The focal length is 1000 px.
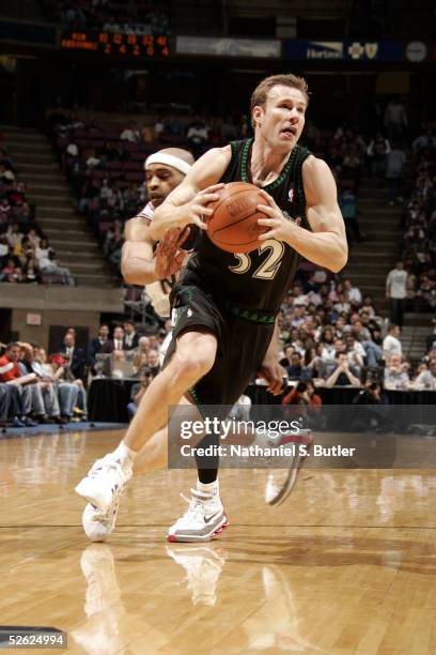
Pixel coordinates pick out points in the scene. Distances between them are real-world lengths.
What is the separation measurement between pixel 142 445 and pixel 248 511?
5.35ft

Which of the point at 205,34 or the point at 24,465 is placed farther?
the point at 205,34

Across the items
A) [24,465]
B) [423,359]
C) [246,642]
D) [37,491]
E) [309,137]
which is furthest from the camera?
[309,137]

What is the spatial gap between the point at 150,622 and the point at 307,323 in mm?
14016

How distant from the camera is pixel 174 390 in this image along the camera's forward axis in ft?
13.6

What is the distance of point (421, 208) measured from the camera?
22.4 m

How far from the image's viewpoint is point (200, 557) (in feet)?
13.2

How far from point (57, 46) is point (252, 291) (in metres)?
21.6

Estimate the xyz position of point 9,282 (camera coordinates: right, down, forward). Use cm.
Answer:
(-397, -86, 1895)

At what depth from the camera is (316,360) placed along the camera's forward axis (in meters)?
15.0

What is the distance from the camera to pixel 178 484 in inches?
277

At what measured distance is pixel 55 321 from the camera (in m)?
19.3

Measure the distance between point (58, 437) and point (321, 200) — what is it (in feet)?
26.3

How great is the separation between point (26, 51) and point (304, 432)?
20.6 m

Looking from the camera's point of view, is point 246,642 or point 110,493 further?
point 110,493

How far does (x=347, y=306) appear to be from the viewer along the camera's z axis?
1867cm

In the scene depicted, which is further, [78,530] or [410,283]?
[410,283]

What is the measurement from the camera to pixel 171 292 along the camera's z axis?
4.60 m

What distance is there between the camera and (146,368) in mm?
14719

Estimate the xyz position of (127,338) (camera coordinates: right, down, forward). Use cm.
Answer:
(-149, 19, 1645)

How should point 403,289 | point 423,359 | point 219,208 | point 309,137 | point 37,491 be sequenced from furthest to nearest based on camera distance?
1. point 309,137
2. point 403,289
3. point 423,359
4. point 37,491
5. point 219,208

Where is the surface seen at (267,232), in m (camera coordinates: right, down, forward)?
(0.20, -0.37, 3.94)

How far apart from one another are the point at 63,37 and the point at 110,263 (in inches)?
268
